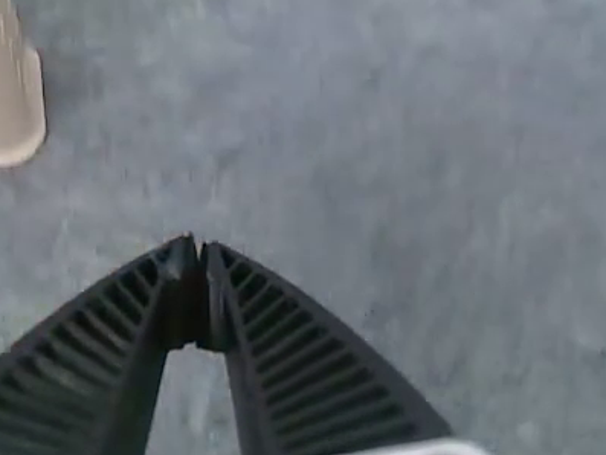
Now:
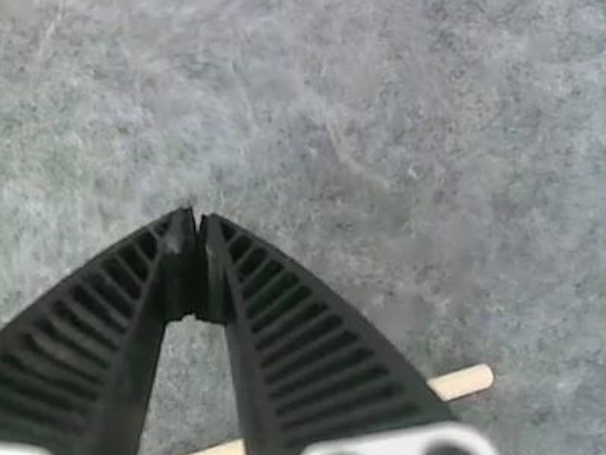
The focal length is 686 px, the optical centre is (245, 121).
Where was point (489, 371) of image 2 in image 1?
hidden
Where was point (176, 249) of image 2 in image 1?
on the gripper
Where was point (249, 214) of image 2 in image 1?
hidden
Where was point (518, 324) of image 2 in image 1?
hidden
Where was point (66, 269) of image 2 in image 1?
hidden
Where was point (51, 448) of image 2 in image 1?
on the gripper
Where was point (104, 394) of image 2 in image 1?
on the gripper
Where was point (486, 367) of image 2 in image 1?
hidden
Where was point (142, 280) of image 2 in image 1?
on the gripper
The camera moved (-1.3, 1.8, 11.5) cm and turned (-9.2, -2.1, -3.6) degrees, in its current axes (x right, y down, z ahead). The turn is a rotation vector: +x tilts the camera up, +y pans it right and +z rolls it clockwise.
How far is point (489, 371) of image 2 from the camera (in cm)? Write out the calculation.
Match in image 1: hidden, so can't triangulate
Depth by eye ~ 18.0 cm
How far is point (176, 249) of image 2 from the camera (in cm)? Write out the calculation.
Match in image 1: it moves with the camera, so can't triangulate
Depth by eye ~ 12.0 cm
